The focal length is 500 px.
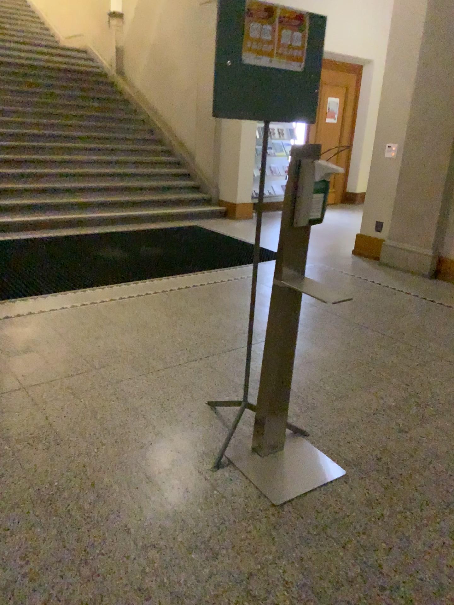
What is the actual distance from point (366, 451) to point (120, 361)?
1507 millimetres

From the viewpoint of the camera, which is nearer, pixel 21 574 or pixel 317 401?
pixel 21 574

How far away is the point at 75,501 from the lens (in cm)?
191

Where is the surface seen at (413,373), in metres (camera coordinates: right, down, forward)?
(1.16, 0.48, 3.08)

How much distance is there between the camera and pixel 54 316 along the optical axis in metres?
3.63

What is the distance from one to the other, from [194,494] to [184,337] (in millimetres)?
1531

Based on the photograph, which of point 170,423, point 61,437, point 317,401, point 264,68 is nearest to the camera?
point 264,68

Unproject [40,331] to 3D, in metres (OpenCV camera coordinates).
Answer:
(-1.26, 0.24, 3.38)

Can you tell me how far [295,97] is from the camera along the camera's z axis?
6.49 feet

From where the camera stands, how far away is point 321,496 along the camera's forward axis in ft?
6.58

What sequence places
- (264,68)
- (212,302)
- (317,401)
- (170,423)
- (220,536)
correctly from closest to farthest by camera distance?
(220,536)
(264,68)
(170,423)
(317,401)
(212,302)

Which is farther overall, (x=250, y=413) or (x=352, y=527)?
(x=250, y=413)

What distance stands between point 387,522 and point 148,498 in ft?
3.00

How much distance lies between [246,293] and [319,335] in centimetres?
98

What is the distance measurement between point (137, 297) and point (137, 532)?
2.50m

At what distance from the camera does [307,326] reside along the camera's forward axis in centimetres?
371

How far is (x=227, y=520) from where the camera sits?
6.09 feet

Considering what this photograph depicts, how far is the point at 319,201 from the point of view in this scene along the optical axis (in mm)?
1830

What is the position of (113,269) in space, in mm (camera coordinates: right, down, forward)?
(-1070, -251, 4758)

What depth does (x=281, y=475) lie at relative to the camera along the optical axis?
2.11m

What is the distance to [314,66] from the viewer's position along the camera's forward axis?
2014mm

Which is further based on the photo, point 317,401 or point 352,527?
point 317,401

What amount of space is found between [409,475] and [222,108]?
1.70m
